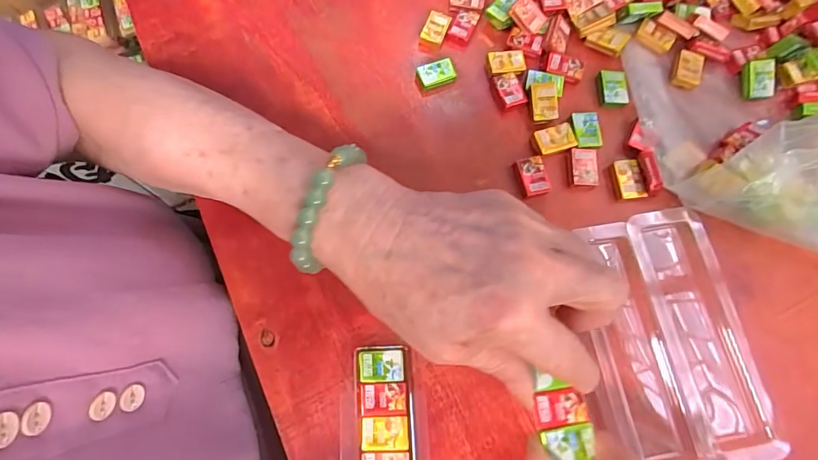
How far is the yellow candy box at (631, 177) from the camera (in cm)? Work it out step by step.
Endpoints: (623, 159), (633, 200)
Actual size ~ 2.7 cm
Size in the image = sqrt((633 - 623)**2 + (200 - 159)**2) = 42 px
Focal length ~ 440 px
Distance = focal length * actual size / size in the image = 440 * 2.7 / 42 = 28.3 cm
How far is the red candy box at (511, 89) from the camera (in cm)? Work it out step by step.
Endpoints: (502, 73), (514, 108)
Actual size ~ 2.5 cm
Size in the image = sqrt((514 - 502)**2 + (108 - 73)**2) = 37 px
Distance = focal length * actual size / size in the image = 440 * 2.5 / 37 = 29.7 cm
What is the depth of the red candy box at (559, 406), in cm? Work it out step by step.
Endpoints: (534, 413), (586, 404)
Actual size ~ 2.6 cm
Size in the image = sqrt((586 - 534)**2 + (413 - 404)**2) = 53 px
Distance = focal length * actual size / size in the image = 440 * 2.6 / 53 = 21.6 cm
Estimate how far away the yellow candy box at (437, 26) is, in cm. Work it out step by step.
Endpoints: (442, 12), (428, 44)
Actual size ~ 2.5 cm
Size in the image = sqrt((442 - 428)**2 + (44 - 12)**2) = 35 px
Distance = focal length * actual size / size in the image = 440 * 2.5 / 35 = 31.4 cm
